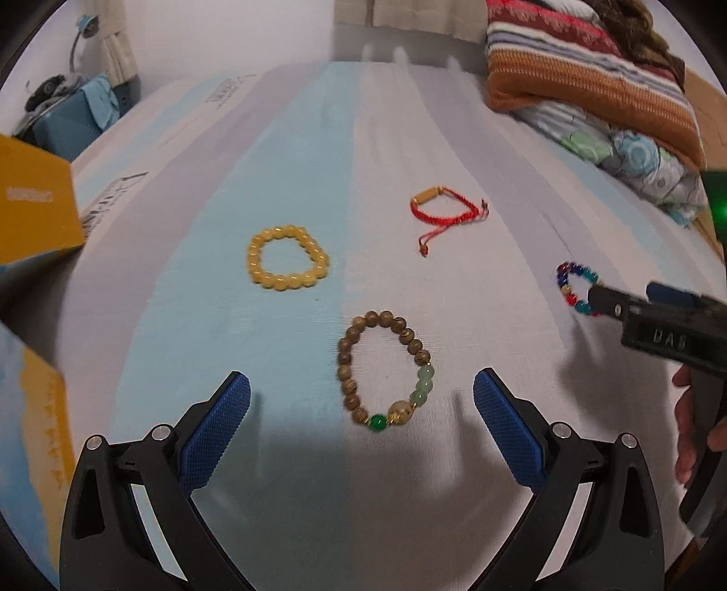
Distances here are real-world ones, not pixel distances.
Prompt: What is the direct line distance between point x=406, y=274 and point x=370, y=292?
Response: 30mm

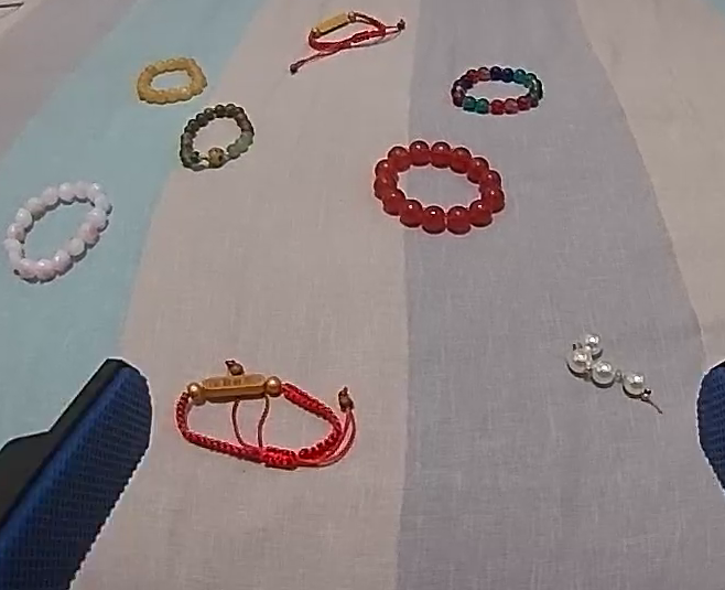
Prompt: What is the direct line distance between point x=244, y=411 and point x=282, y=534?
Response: 63mm

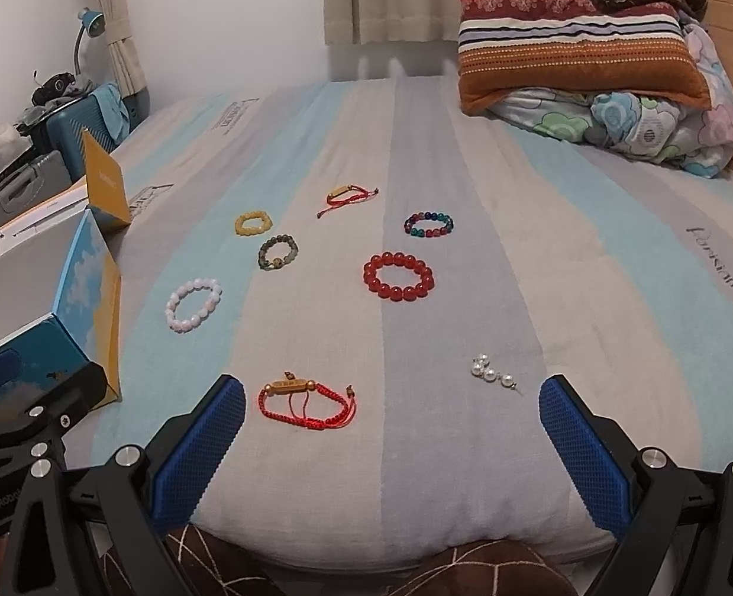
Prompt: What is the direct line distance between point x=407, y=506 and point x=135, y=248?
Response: 536mm

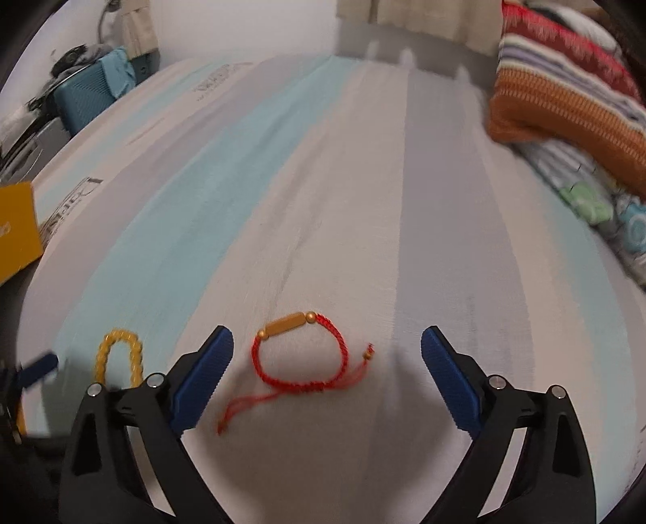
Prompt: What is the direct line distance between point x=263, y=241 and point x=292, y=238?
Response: 26mm

